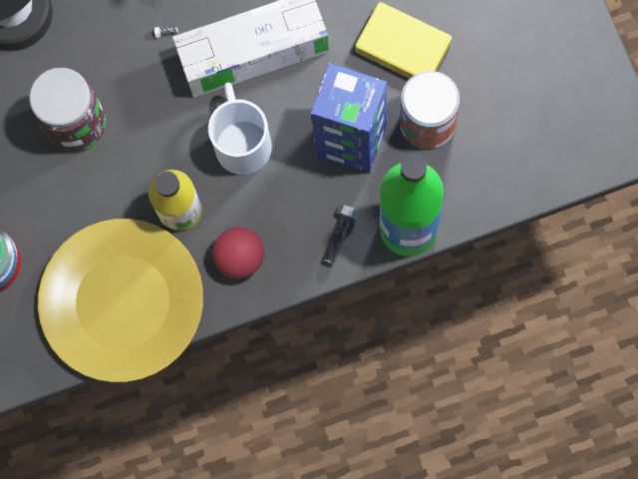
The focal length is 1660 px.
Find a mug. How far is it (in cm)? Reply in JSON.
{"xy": [239, 135], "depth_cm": 220.9}
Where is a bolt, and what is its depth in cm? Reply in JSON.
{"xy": [340, 232], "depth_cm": 215.9}
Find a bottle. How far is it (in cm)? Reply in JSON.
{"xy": [174, 201], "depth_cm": 207.5}
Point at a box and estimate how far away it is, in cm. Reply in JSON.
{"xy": [349, 118], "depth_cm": 201.7}
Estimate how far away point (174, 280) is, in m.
2.163
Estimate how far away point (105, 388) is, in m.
2.866
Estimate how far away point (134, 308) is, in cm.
216.1
